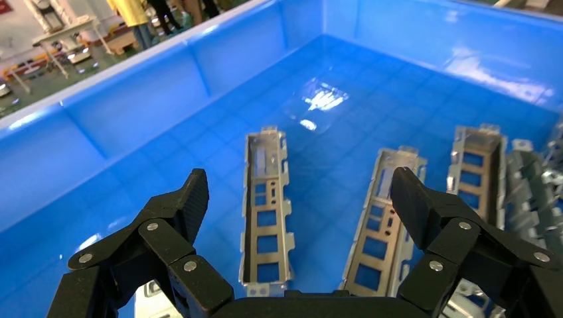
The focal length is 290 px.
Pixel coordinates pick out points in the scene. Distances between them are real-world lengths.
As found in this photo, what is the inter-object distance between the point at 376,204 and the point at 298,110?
14.0 centimetres

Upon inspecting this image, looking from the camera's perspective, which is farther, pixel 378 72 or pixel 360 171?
pixel 378 72

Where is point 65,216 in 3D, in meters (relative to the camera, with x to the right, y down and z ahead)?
(-0.193, 0.049, 0.255)

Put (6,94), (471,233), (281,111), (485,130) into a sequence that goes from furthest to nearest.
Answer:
(6,94) > (281,111) > (485,130) > (471,233)

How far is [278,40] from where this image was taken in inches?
14.47

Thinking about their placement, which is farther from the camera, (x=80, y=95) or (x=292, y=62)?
(x=292, y=62)

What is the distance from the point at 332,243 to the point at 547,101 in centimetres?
24.5

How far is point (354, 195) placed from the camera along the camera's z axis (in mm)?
239

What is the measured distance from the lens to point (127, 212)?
25.2cm

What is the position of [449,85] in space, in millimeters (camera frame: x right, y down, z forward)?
(184, -85, 316)

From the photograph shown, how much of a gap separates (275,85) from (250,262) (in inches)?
8.74

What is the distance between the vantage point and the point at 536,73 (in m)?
0.262

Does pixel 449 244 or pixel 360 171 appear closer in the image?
pixel 449 244

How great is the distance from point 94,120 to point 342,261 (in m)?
0.240

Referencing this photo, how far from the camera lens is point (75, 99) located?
0.236 m

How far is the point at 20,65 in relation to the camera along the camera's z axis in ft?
9.112

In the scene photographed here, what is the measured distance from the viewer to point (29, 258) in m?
0.232

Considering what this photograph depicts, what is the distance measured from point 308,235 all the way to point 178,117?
194 mm

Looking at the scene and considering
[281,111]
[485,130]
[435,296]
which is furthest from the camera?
[281,111]

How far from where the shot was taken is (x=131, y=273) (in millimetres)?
99

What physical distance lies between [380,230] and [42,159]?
0.277 metres

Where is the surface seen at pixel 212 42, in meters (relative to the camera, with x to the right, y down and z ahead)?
(-0.073, -0.125, 0.301)

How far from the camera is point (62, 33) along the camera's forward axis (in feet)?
8.010
